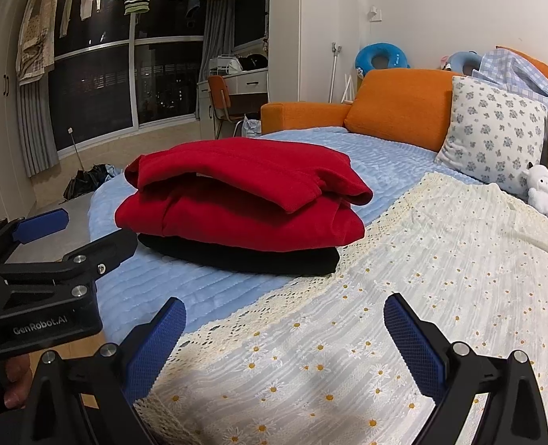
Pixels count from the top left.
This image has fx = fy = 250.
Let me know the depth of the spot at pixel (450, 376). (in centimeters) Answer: In this image, the depth of the spot at pixel (450, 376) is roughly 4.6 centimeters.
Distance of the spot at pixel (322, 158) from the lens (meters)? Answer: The estimated depth of the spot at pixel (322, 158) from the camera is 0.251 meters.
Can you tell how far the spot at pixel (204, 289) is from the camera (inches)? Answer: The estimated depth of the spot at pixel (204, 289) from the camera is 10.1 inches.
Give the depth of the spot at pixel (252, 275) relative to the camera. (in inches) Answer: The depth of the spot at pixel (252, 275) is 11.1 inches.
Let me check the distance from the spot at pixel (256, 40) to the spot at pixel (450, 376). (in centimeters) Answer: The spot at pixel (256, 40) and the spot at pixel (450, 376) sit about 265.4 centimeters from each other.
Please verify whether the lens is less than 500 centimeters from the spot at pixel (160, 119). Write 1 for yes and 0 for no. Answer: 1
